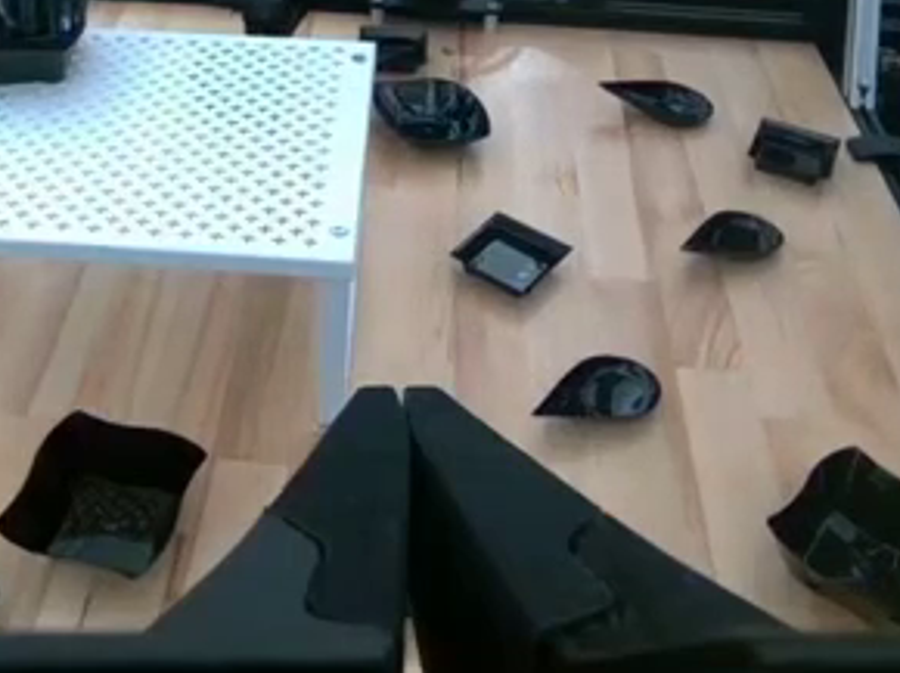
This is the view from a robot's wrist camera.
(1) With the glossy black polygonal mini plate at column 882, row 547 as the reference, is the small black plate at column 510, row 255 down or up on screen?
Solution: up
(2) The direction from the glossy black dish at column 97, row 507 to the small black plate at column 510, row 255 in the image: down or up?
Solution: up
(3) With the wrist camera held in place, toward which side should the glossy black polygonal mini plate at column 882, row 547 be moved to centre it horizontally in the image?
Solution: left
(4) I need to know whether the glossy black dish at column 97, row 507 is narrow enough for fingers that open to 0.13 m. Is it? (Y/N)
Solution: Y
(5) Which way along the image's horizontal axis does the small black plate at column 510, row 255 need to go to meet the glossy black dish at column 97, row 507? Reply with left or right.
Solution: left
